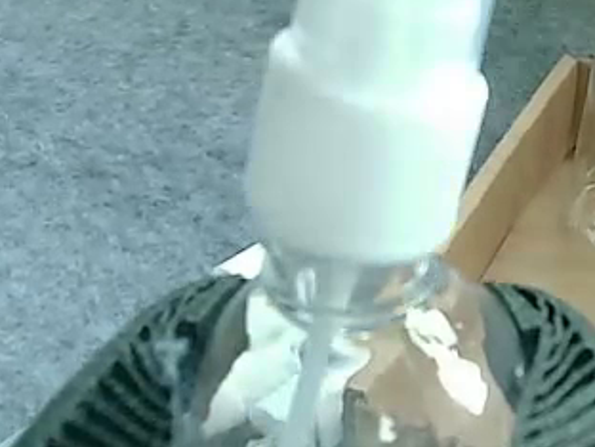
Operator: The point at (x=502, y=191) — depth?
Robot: It's about 26.3 cm away.
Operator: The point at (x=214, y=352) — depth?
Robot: It's about 10.2 cm away.
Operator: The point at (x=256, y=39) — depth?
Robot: It's about 37.5 cm away.
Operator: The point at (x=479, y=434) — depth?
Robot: It's about 9.9 cm away.
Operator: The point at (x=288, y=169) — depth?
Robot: It's about 8.0 cm away.
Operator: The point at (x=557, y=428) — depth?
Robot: It's about 9.2 cm away.
